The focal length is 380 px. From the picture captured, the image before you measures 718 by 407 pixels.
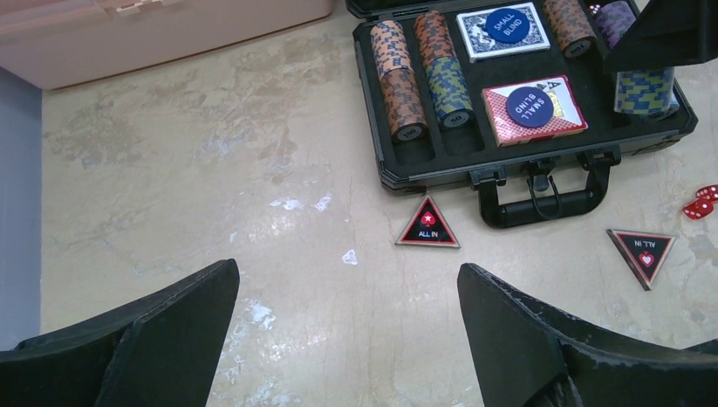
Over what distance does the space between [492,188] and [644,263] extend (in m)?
0.178

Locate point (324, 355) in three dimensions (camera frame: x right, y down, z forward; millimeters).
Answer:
(-34, 153, 377)

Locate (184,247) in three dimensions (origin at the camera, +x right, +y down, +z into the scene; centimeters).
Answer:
(-19.5, 4.9, 42.3)

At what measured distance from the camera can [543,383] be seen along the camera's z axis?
0.077 metres

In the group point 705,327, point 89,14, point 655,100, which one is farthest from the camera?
point 89,14

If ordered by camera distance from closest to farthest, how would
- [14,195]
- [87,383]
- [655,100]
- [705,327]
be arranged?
[87,383], [655,100], [705,327], [14,195]

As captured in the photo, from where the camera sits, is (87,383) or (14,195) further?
(14,195)

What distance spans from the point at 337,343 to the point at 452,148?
0.238m

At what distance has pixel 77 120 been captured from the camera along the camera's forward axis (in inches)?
19.12

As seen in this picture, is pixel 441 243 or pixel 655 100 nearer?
pixel 655 100

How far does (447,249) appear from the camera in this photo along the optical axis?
0.404m

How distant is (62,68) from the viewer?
465 millimetres

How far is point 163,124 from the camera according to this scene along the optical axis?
0.476 metres

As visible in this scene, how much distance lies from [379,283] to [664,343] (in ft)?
0.945

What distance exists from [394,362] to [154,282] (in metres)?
0.271

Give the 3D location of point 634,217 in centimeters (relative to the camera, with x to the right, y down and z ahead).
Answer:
(30.3, 1.5, 40.3)

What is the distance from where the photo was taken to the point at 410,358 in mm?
371

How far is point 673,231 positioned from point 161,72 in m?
0.645

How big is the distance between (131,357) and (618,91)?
38.7 cm

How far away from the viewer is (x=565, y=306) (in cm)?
37.8

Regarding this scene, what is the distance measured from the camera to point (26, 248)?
1.411ft

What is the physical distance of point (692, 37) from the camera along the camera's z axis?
25.3cm

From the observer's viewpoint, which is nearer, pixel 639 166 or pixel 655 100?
pixel 655 100
